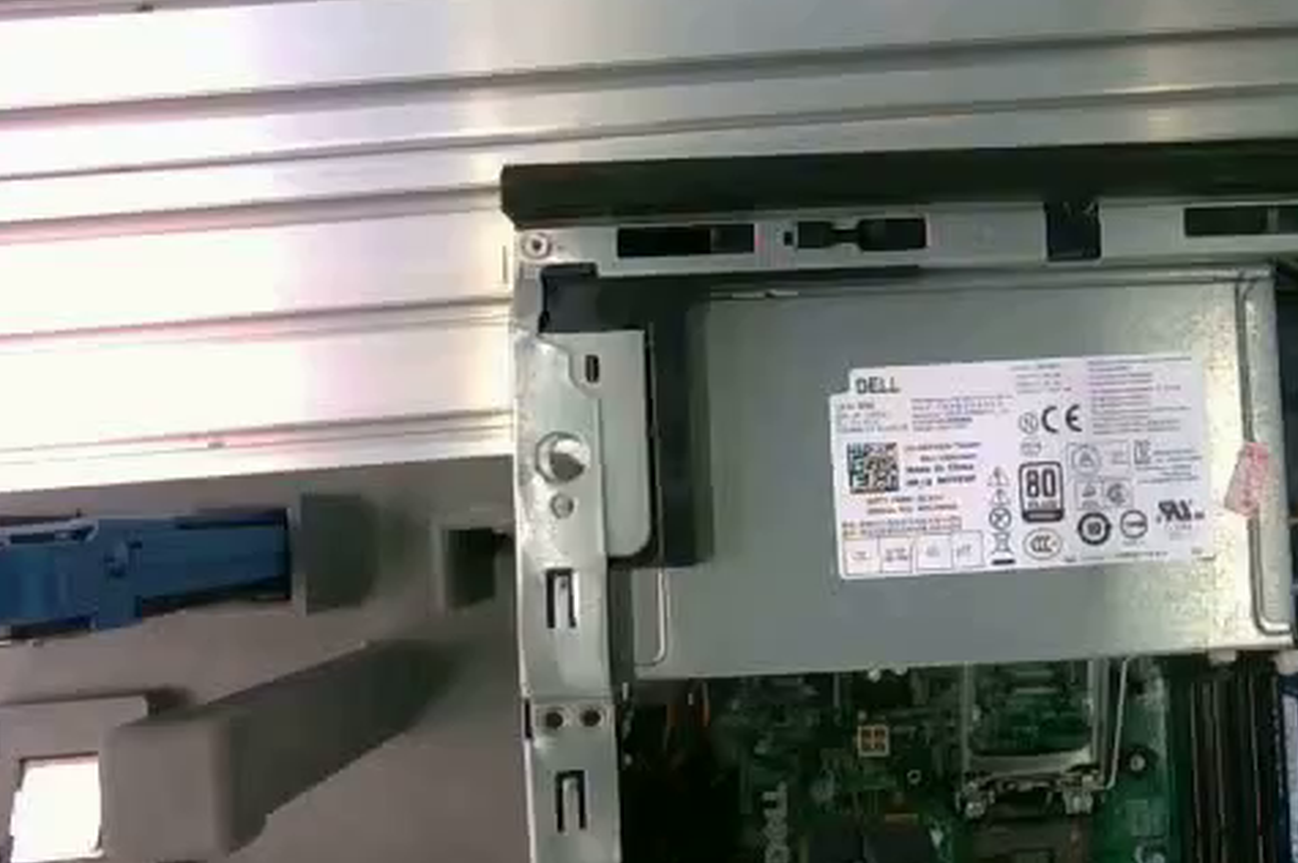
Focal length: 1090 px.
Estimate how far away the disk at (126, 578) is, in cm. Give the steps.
True span ≈ 2.4 cm
Edges: (120, 520), (132, 623)
Apparent span = sqrt((132 - 120)^2 + (623 - 520)^2) = 104 px
Depth = focal length * true span / apparent span = 1090 * 2.4 / 104 = 25.2 cm
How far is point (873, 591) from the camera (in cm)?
21.9
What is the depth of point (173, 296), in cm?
37.7
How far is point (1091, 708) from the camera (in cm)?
34.9
